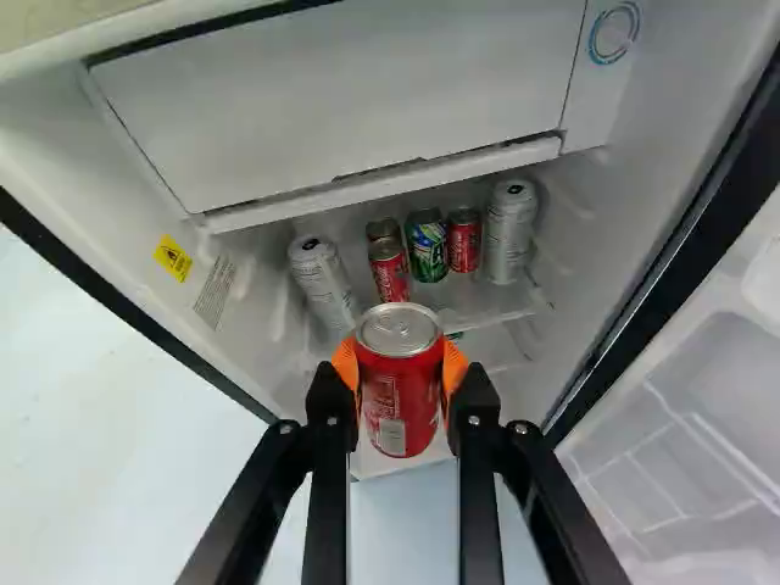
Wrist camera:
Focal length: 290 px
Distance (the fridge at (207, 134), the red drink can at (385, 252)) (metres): 0.268
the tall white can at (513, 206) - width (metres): 0.066
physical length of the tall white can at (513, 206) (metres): 0.155
